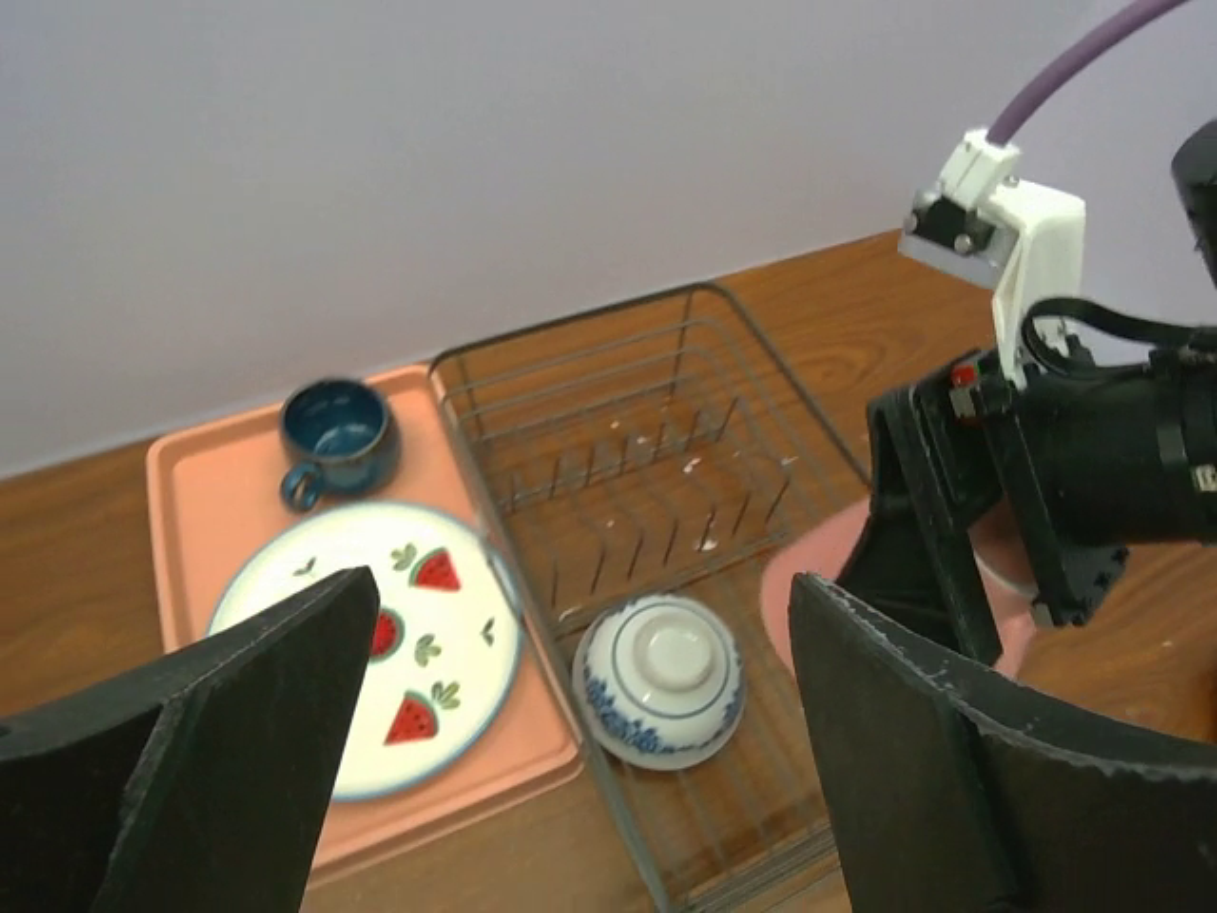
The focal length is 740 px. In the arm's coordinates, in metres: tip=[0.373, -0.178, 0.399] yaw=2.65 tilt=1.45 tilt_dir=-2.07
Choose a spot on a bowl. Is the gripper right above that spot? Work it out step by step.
Bowl: at (658, 676)
Where the gripper would land: (553, 849)
Error right in the image ≈ 0.059 m
Error up in the image ≈ 0.086 m
Image right, in the arm's axes = (cos(yaw), sin(yaw)) = (cos(2.65), sin(2.65)) = (-0.882, 0.472)
Image up, in the arm's axes = (-sin(yaw), cos(yaw)) = (-0.472, -0.882)
Move = error right × image right + error up × image up = 0.059 × (-0.882, 0.472) + 0.086 × (-0.472, -0.882) = (-0.093, -0.048) m
New position = tip + move = (0.373, -0.178) + (-0.093, -0.048) = (0.280, -0.226) m
Length of the move = √((-0.093)² + (-0.048)²) = 0.105 m
Lined up (within 0.02 m)? 0.105 ≥ 0.02, so no
